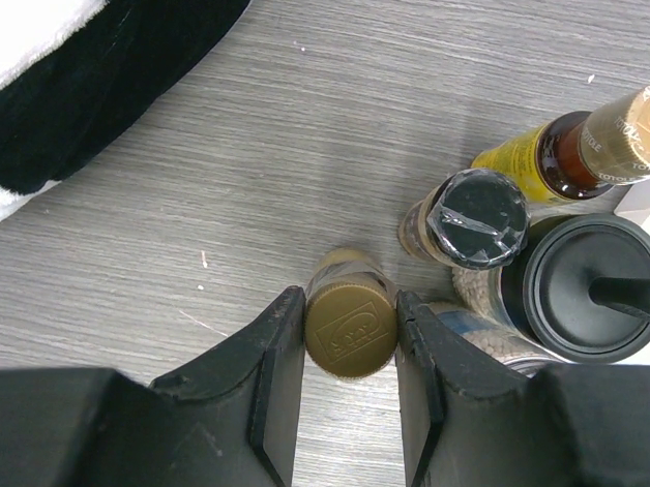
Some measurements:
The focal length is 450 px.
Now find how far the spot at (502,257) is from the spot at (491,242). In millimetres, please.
8

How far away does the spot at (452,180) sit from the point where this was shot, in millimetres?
175

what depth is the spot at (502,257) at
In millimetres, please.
173

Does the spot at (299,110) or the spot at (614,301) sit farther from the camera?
spot at (299,110)

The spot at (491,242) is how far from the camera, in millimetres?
173

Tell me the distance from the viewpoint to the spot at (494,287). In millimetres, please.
195

